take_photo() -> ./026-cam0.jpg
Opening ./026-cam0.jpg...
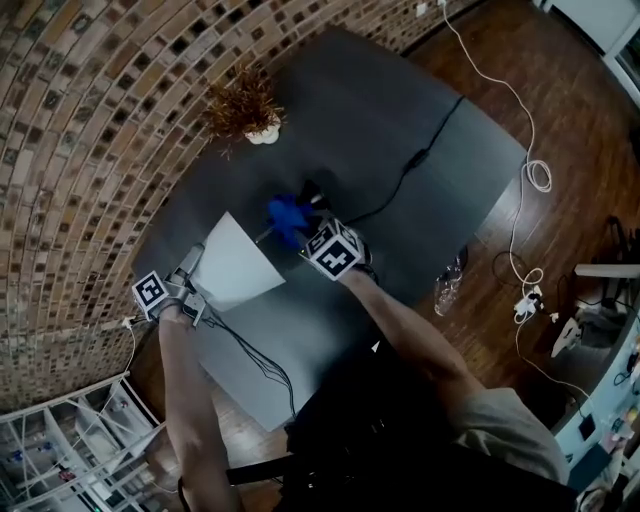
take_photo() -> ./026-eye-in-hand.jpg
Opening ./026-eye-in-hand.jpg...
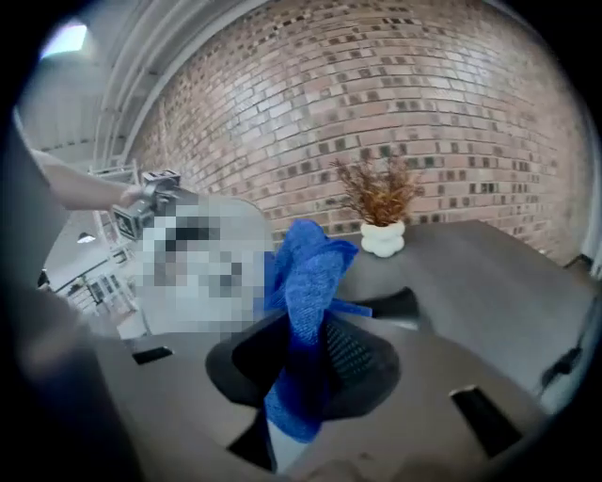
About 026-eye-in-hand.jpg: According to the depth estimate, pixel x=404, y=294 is 206 mm from the camera.
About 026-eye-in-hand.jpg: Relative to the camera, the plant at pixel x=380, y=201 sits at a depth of 259 mm.
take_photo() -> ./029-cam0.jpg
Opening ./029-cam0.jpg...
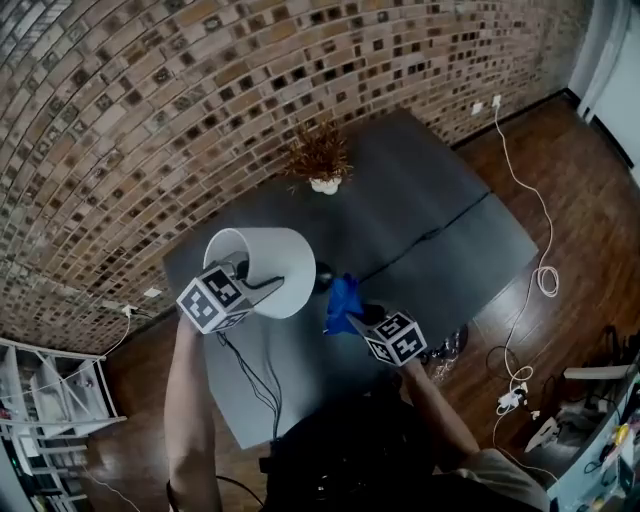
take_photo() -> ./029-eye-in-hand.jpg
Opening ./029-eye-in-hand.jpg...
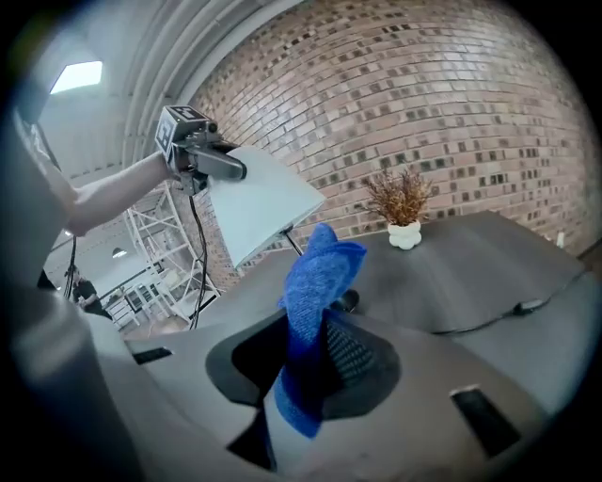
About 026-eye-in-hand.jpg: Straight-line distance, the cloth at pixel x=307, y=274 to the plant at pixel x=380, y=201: 242 mm.
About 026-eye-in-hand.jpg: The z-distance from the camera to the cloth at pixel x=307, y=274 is 101 mm.
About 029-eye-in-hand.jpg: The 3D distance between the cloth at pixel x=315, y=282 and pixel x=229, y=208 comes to 150 mm.
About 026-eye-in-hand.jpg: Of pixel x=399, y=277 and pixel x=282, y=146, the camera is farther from pixel x=282, y=146.
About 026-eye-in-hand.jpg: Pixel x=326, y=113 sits 475 mm from the camera.
